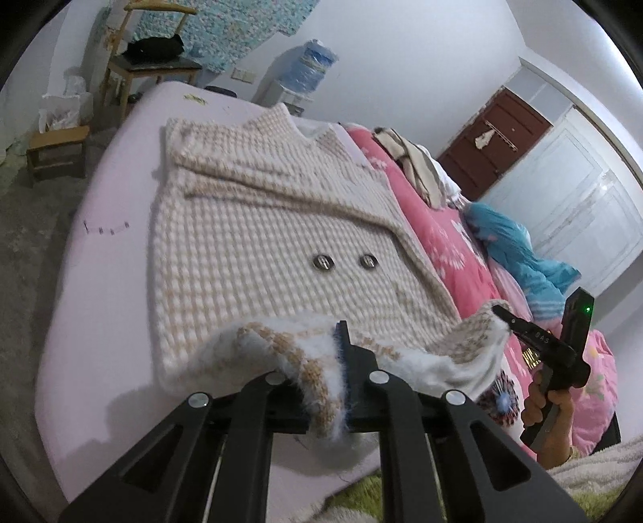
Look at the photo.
Input: Find a pale lilac bed and give the pixel.
Output: column 108, row 250
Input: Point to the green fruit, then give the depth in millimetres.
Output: The camera can't see the green fruit from here.
